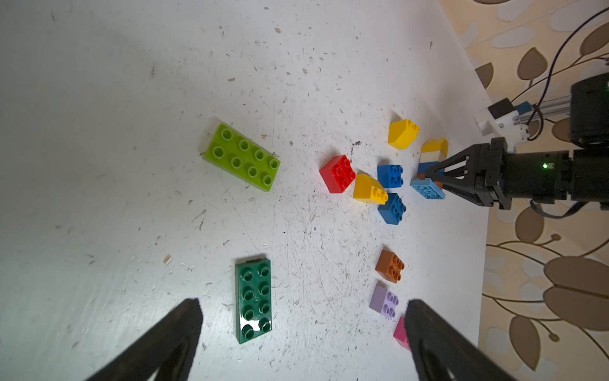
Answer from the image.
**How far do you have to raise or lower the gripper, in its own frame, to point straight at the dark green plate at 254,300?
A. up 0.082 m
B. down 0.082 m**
B.

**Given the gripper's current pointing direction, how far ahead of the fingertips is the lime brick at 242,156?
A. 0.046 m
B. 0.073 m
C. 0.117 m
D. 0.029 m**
C.

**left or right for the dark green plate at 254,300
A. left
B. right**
A.

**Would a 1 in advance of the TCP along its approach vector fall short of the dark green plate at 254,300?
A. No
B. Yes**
B.

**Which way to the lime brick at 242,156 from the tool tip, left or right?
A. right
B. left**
B.

